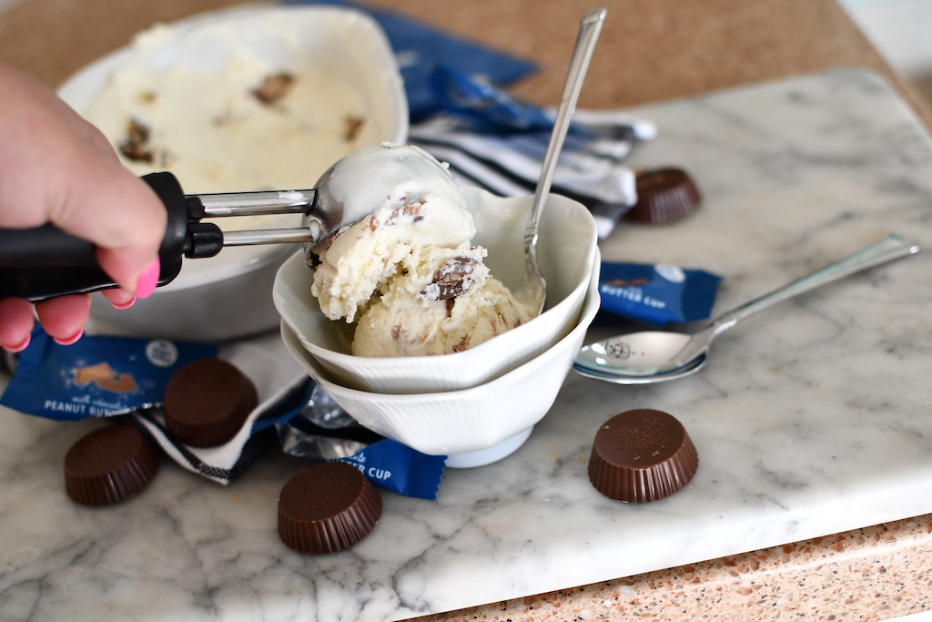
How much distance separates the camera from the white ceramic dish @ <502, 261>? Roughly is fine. 44 cm.
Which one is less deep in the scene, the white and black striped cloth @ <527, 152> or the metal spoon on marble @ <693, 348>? The metal spoon on marble.
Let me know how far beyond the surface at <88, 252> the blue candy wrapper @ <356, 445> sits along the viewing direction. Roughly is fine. 8 cm.
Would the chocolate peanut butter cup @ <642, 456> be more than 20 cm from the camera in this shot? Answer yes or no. Yes.
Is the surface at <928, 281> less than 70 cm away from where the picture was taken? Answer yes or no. Yes.
